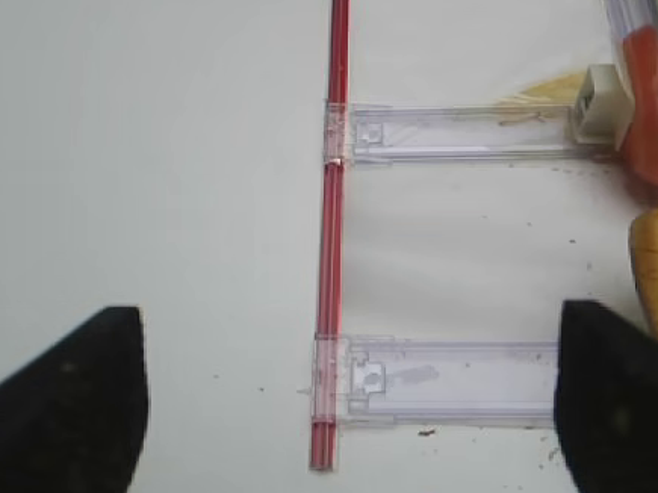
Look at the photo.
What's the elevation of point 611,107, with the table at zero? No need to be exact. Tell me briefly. Its height is 4 centimeters.
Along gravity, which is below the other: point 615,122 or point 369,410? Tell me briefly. It's point 369,410.
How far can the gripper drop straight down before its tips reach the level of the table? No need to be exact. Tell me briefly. The tips are 21 centimeters up.
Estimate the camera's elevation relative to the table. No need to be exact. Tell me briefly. It's 33 centimeters up.
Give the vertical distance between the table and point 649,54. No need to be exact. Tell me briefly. Its height is 5 centimeters.
